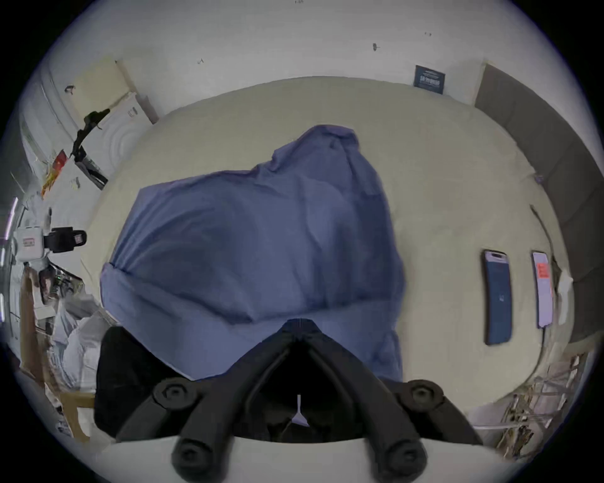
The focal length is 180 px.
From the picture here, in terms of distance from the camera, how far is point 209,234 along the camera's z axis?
0.882ft

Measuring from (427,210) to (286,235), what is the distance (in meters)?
0.227

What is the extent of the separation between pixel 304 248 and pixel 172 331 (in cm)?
24.3

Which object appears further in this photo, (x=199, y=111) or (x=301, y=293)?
(x=199, y=111)

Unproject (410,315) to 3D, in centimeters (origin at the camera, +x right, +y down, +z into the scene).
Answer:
(13.5, 9.1, 18.4)

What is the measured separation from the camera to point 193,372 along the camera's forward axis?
17.7 cm

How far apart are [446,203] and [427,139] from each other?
0.658 feet

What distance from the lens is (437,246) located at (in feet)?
0.699

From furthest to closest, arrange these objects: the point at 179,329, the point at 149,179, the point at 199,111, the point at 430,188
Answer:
the point at 199,111 → the point at 149,179 → the point at 430,188 → the point at 179,329

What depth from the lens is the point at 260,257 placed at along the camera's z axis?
240 mm

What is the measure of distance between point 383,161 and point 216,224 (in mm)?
318

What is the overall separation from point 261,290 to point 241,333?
0.061 meters

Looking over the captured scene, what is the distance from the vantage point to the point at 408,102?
41.4 cm

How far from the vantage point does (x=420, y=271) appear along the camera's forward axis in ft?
0.670

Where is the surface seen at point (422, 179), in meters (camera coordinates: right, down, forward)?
(0.216, -0.113, 0.263)

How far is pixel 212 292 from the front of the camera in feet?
0.743

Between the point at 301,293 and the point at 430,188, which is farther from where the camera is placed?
the point at 430,188

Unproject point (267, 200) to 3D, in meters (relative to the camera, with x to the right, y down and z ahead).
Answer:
(-0.055, -0.067, 0.278)

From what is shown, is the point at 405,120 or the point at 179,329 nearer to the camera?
the point at 179,329

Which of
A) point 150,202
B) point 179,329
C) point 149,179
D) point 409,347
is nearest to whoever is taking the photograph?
point 409,347

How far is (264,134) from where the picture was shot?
14.97 inches

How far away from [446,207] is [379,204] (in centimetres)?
13.1

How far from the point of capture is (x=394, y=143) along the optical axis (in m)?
0.311
